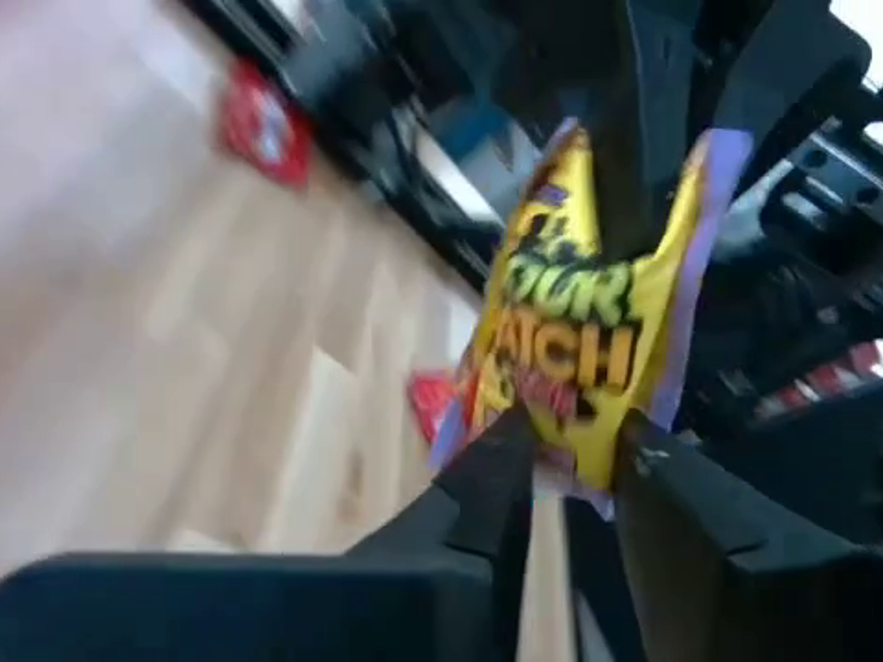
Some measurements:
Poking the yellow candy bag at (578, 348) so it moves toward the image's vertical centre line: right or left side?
Right.
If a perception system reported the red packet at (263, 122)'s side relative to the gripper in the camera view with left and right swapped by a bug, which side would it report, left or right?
Right.
